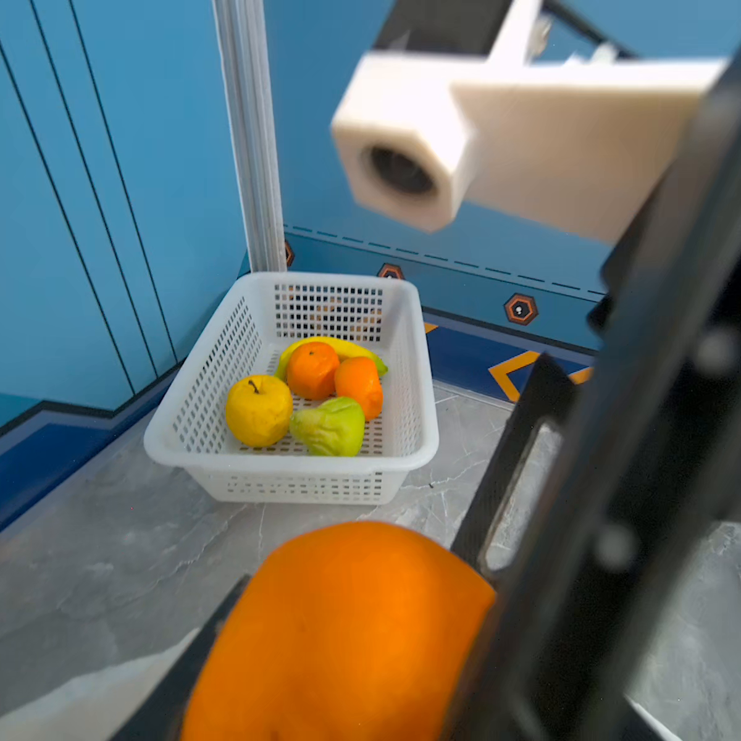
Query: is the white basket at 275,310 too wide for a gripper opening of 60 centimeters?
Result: No
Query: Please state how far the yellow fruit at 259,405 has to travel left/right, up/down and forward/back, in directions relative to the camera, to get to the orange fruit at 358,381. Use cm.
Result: 10.3 centimeters right; 2.2 centimeters up; 5.6 centimeters forward
